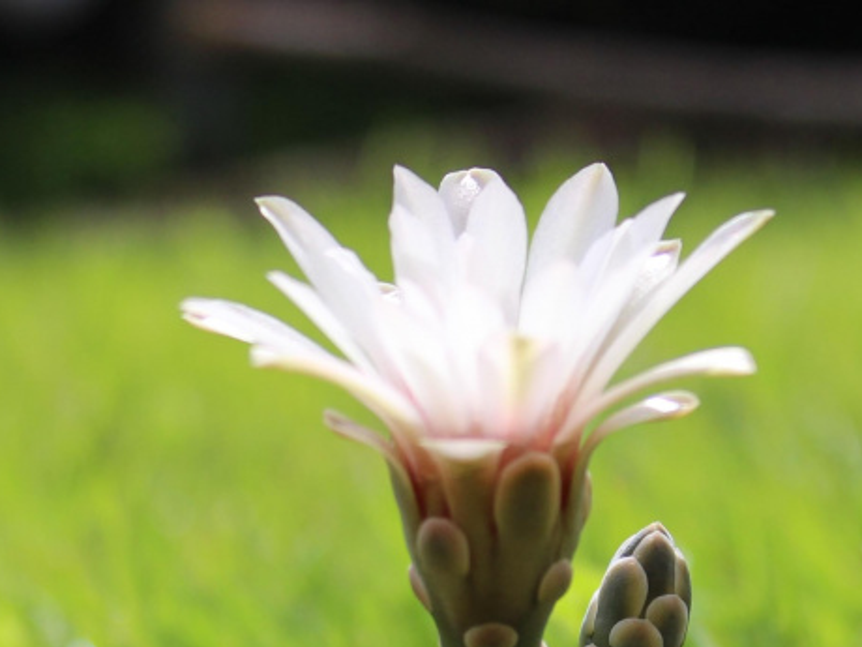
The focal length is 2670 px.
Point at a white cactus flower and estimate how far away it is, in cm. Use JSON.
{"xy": [493, 402], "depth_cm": 21.7}
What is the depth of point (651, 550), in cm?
23.9
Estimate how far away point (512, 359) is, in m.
0.211
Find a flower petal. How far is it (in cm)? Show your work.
Location: (675, 370)
Endpoints: (578, 407), (748, 353)
Apparent span = sqrt((748 - 578)^2 + (407 - 353)^2) = 178 px
Actual span ≈ 1.4 cm
Distance = focal length * actual span / apparent span = 2670 * 1.4 / 178 = 21.0 cm
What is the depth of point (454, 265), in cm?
22.5
